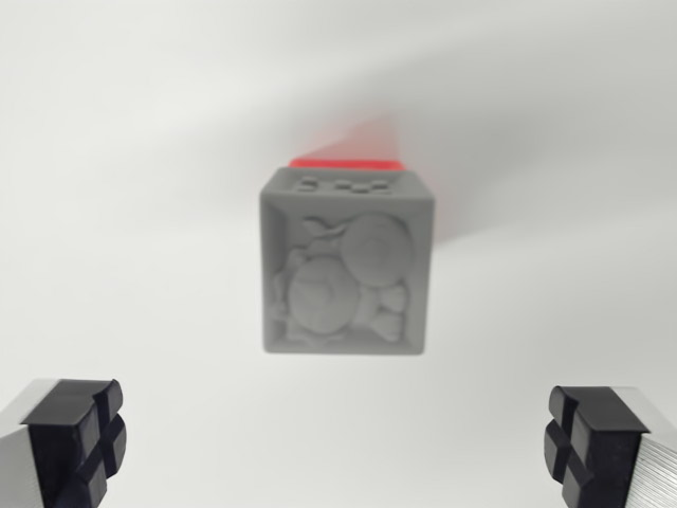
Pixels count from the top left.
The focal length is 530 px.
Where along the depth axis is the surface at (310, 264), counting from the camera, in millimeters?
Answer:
The camera is 169 millimetres from the surface at (310, 264).
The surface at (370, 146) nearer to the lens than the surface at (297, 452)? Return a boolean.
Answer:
True
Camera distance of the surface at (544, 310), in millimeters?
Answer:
285 millimetres from the camera.
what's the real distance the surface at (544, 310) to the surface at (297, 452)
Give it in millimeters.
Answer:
I get 161 millimetres.
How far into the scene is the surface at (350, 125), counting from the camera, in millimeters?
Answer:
Maybe 258 millimetres.
